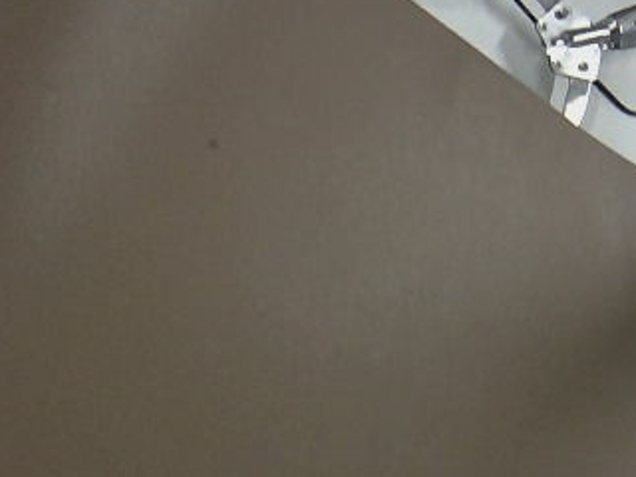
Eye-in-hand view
quick check: the spot at 112,372 or the spot at 428,225 closer to cam? the spot at 112,372
Estimate how far the spot at 219,418 lies from the spot at 428,225 in the physical scene. 0.123 m
nearer the camera? the spot at 406,52 or the spot at 48,108 the spot at 48,108
